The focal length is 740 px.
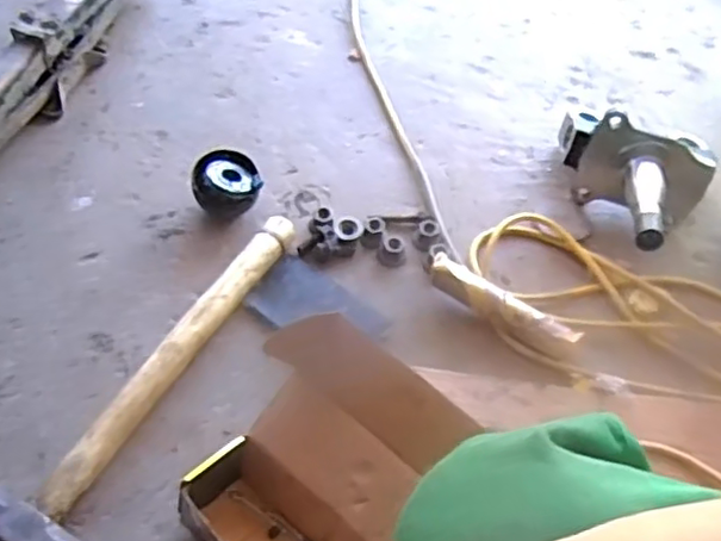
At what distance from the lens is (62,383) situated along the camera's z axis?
685 mm

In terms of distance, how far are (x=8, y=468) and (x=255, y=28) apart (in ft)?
2.020

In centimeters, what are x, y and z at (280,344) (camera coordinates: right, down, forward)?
(-6.4, 6.1, 58.6)

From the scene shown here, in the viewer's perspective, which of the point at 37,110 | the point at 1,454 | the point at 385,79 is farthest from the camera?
the point at 385,79

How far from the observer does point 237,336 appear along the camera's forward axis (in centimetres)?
72.0

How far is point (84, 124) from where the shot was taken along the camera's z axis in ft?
2.823

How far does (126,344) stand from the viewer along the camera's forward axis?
710 mm

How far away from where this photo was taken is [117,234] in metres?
0.779

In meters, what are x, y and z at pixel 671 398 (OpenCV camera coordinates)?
(0.302, 0.126, 0.717)

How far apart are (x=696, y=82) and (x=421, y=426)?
26.53 inches

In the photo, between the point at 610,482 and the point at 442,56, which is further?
the point at 442,56

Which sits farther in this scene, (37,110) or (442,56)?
(442,56)

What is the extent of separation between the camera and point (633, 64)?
39.27 inches

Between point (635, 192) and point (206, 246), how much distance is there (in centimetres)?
44.1

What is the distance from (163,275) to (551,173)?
44.9cm

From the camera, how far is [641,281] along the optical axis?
0.777 metres

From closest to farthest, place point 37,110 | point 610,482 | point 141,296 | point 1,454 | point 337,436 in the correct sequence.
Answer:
point 610,482 < point 337,436 < point 1,454 < point 141,296 < point 37,110

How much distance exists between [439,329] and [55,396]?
37.8 centimetres

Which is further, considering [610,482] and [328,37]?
[328,37]

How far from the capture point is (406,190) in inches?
32.90

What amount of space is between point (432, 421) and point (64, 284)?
413mm

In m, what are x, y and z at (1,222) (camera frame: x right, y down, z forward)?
(-0.379, -0.049, 0.777)

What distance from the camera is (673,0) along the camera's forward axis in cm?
108.0
